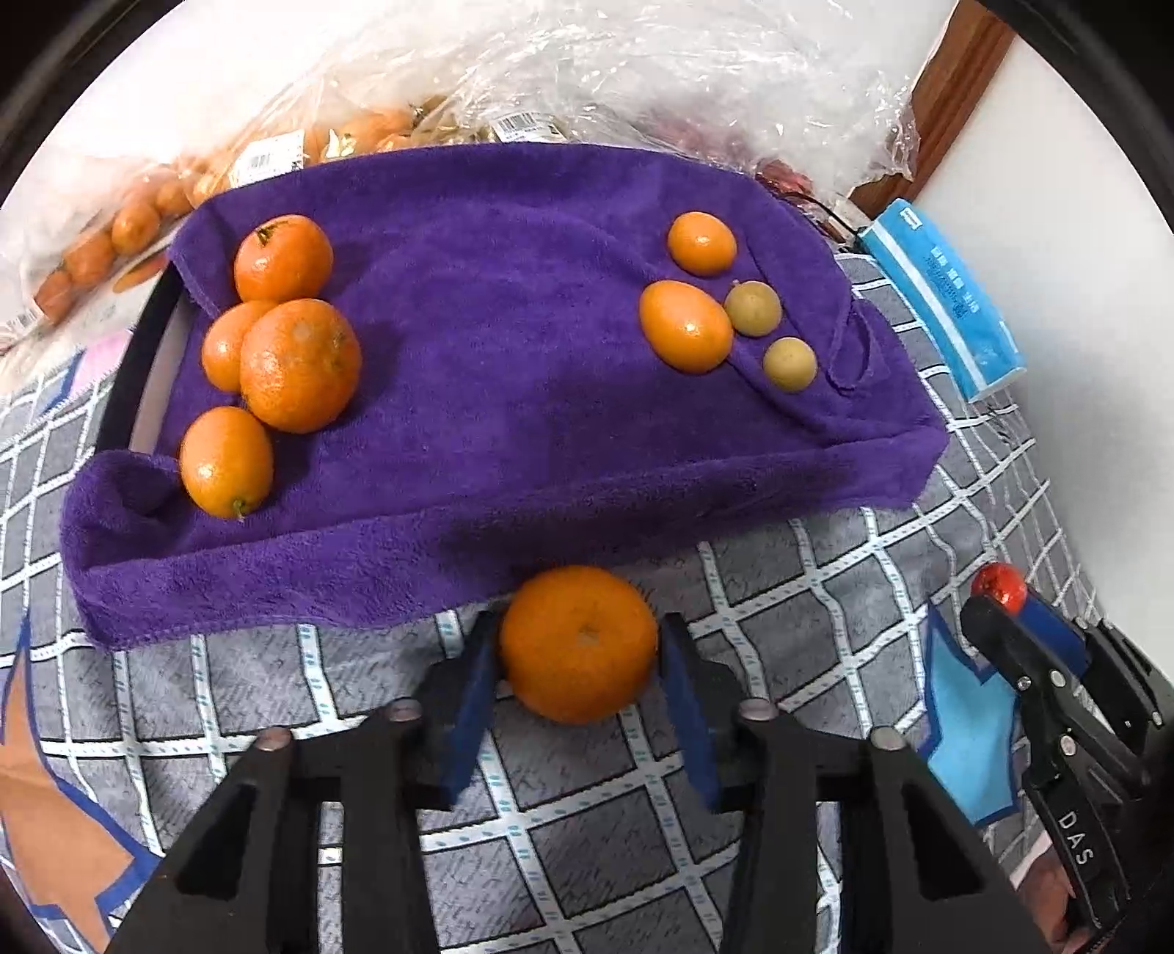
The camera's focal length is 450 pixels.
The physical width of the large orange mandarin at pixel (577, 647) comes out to 1.5 inches.
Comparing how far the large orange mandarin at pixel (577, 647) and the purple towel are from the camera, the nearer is the large orange mandarin.
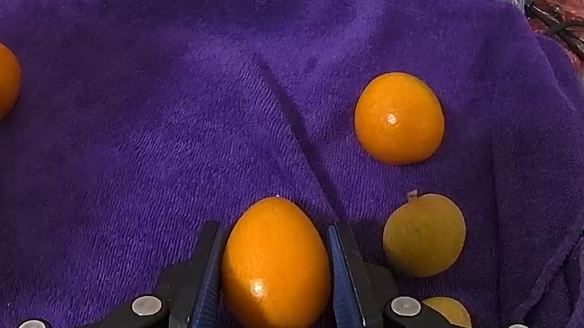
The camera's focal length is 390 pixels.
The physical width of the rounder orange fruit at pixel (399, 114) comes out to 1.3 inches.
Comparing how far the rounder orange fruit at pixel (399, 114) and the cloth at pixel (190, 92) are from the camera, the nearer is the rounder orange fruit.
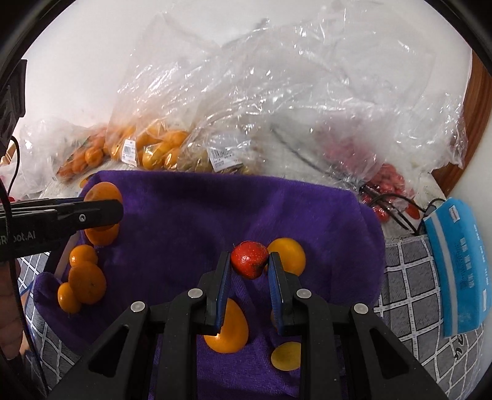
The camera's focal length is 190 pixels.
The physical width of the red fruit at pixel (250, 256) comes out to 0.8 inches.
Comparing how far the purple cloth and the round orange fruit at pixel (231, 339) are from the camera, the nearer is the round orange fruit.
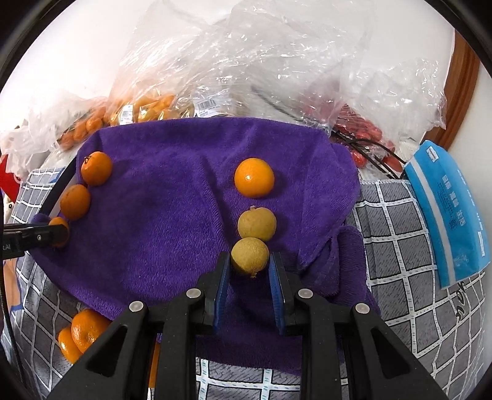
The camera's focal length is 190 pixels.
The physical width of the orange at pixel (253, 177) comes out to 1.3 inches.
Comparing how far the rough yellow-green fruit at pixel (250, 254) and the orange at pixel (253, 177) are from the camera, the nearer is the rough yellow-green fruit.
